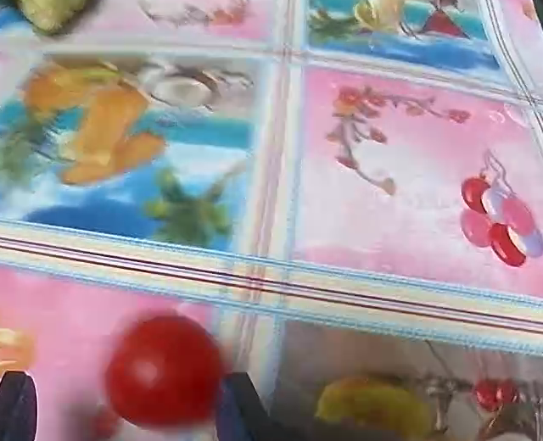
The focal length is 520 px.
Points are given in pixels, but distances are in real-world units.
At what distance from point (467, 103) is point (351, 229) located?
0.119 metres

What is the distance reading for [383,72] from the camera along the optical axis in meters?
0.267

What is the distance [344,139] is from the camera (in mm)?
225

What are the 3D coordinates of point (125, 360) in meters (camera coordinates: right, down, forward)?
(-0.037, 0.037, 0.129)

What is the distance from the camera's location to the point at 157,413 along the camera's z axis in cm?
12.8

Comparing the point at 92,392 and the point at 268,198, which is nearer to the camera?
the point at 92,392

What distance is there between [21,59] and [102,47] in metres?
0.046

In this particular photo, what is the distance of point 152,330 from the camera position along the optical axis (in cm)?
13.5

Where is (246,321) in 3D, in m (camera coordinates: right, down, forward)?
(-0.007, 0.031, 0.161)

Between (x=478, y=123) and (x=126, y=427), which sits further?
(x=478, y=123)

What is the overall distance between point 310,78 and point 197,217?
0.358 ft

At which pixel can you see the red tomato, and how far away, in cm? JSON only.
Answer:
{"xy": [165, 371], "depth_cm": 12.7}

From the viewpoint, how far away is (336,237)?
188 mm

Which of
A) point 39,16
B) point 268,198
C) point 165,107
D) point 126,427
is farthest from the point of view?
point 39,16

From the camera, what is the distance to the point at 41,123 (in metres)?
0.219

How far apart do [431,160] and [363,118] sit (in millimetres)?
38

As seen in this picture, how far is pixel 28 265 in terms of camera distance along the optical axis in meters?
0.166

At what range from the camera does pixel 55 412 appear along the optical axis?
0.133m
